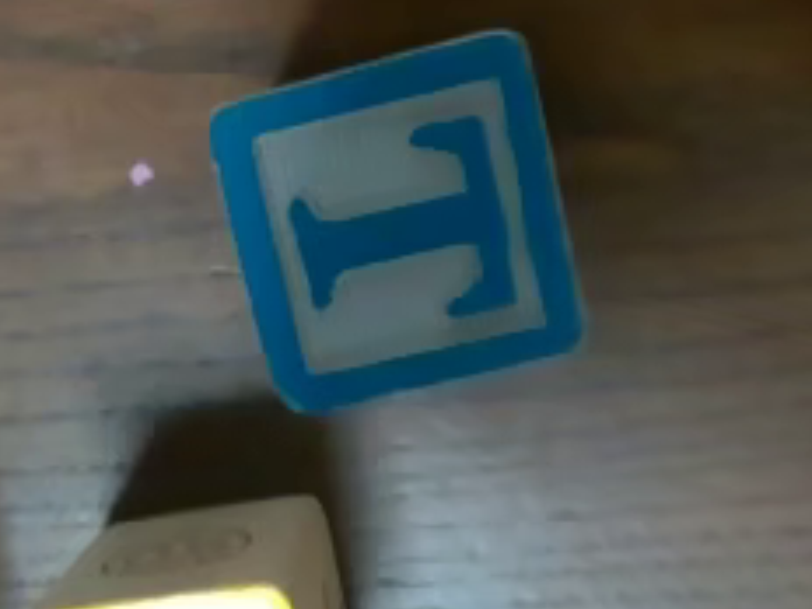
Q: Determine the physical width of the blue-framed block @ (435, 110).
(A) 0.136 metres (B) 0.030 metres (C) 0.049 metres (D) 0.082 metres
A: B
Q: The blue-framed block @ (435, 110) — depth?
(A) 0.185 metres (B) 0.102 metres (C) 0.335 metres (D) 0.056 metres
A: B
